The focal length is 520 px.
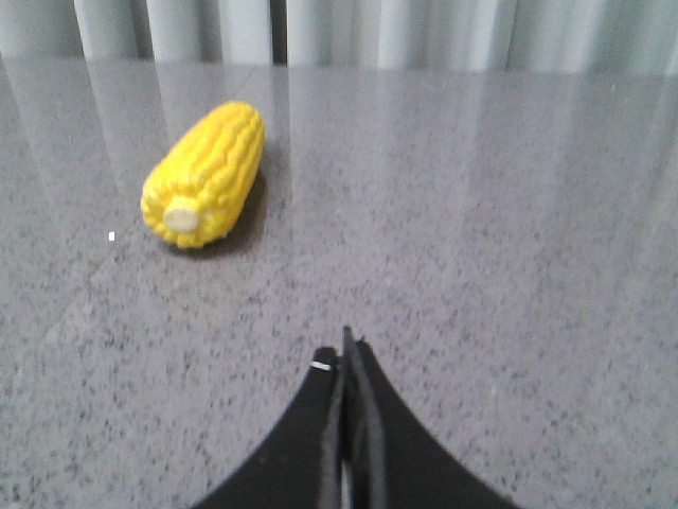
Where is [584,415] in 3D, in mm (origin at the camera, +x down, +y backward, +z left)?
(63, -191, -90)

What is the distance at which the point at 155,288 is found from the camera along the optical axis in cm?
25.3

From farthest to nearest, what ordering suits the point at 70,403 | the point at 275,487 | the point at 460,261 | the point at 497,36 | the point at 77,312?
the point at 497,36
the point at 460,261
the point at 77,312
the point at 70,403
the point at 275,487

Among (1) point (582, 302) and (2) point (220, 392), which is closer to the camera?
(2) point (220, 392)

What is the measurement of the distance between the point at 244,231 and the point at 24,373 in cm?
13.2

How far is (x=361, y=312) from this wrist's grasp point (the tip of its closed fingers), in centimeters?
12.4

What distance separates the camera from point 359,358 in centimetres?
10.3

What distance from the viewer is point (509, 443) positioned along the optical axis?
0.588 ft

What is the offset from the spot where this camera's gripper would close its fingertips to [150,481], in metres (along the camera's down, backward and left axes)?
(0.043, -0.049, 0.061)

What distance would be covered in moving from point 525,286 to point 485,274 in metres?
0.020

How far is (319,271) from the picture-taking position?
0.268 m

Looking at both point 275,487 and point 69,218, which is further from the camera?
point 69,218

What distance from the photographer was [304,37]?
26.04 inches

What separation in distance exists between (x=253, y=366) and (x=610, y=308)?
0.167 metres

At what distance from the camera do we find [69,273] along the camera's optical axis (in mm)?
264

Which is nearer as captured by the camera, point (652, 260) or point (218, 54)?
point (652, 260)

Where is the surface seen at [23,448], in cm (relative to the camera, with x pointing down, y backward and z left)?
(6.9, -17.5, 10.4)

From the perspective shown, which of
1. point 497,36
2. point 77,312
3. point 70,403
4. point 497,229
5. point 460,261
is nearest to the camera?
point 70,403

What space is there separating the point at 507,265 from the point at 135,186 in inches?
9.65

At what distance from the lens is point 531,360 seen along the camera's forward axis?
0.705 feet

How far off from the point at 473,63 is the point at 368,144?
318 mm

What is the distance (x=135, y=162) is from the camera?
1.278 ft

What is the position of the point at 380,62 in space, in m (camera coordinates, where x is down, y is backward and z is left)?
(-0.231, -0.671, -0.058)

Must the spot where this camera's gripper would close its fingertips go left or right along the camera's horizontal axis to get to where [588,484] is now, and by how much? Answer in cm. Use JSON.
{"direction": "right", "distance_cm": 7.7}

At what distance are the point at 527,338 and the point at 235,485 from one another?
0.186 m

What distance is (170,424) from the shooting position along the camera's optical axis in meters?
0.184

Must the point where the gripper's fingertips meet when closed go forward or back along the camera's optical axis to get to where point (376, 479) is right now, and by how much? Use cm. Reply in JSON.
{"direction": "back", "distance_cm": 5.0}
